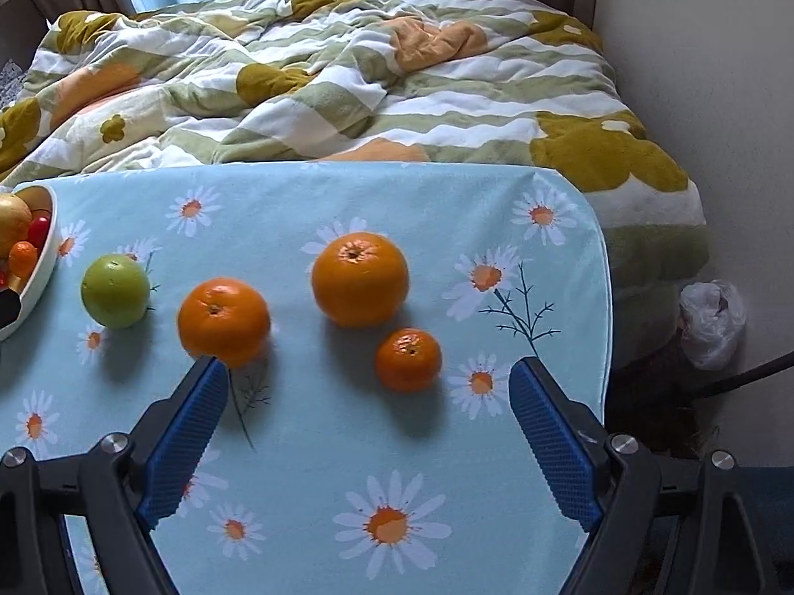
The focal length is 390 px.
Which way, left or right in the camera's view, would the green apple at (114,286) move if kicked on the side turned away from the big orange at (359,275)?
right

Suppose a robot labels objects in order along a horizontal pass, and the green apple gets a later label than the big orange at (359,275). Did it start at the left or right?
right

